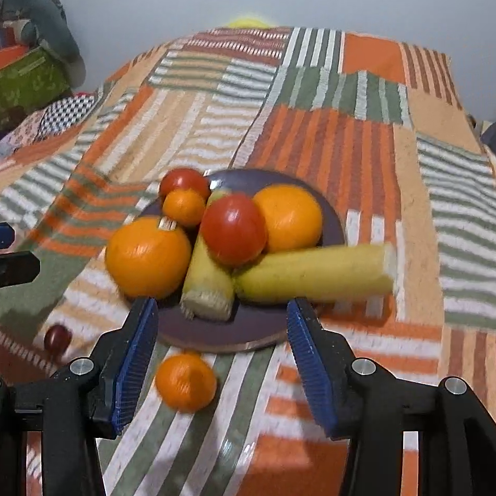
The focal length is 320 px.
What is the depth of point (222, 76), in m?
0.473
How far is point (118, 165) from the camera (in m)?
0.391
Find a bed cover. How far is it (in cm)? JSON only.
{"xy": [364, 117], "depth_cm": 39.2}
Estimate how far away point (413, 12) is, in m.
0.860
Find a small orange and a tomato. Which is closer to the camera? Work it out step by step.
Small orange: pixel (187, 384), depth ≈ 16.8 cm
Tomato: pixel (233, 228), depth ≈ 20.1 cm
Depths: 16.8 < 20.1
Closer: small orange
